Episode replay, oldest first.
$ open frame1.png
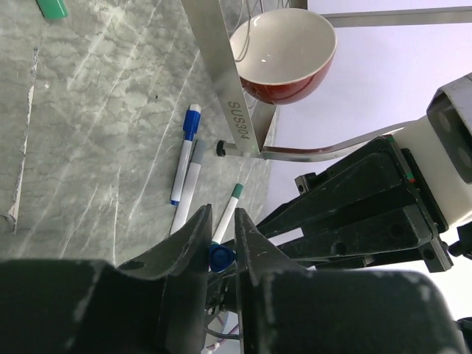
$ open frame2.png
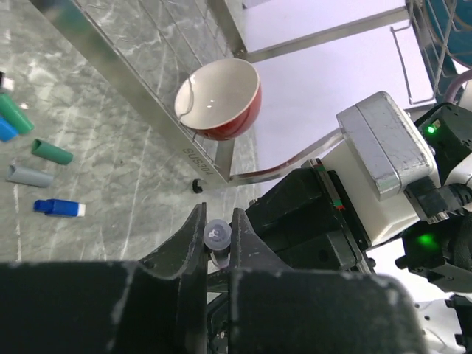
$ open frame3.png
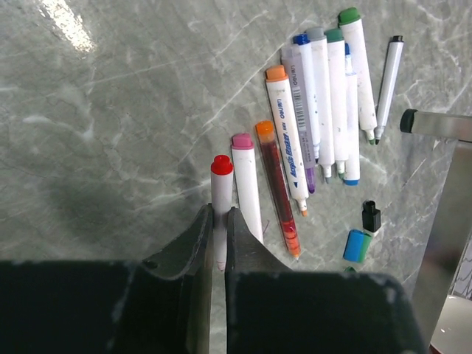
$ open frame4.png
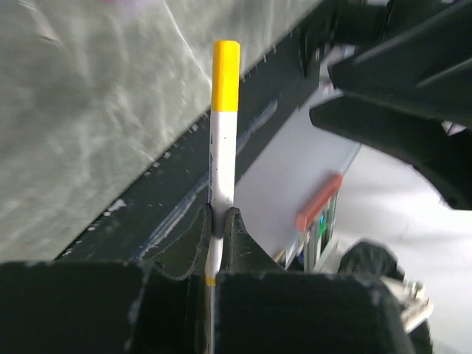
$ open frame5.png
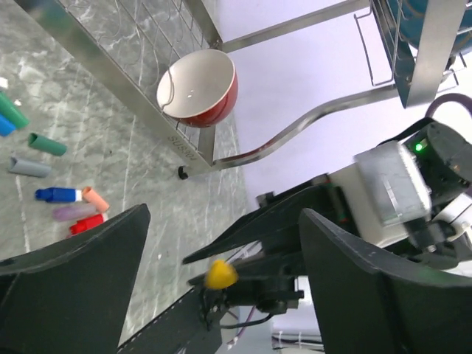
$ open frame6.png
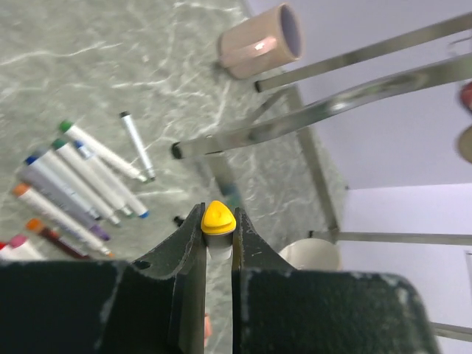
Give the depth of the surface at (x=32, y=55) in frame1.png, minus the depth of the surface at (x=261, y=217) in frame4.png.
-0.322 m
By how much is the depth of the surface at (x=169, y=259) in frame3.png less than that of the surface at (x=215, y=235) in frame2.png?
0.023 m
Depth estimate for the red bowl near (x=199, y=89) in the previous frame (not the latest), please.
~0.424 m
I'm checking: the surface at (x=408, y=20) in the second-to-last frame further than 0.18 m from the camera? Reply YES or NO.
YES
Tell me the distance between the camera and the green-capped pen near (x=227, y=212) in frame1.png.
~0.462 m
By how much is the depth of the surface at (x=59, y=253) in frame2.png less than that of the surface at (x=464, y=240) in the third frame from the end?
0.912 m
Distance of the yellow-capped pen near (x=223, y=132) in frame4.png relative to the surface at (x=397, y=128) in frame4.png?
~0.125 m
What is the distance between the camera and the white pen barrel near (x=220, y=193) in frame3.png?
~0.132 m
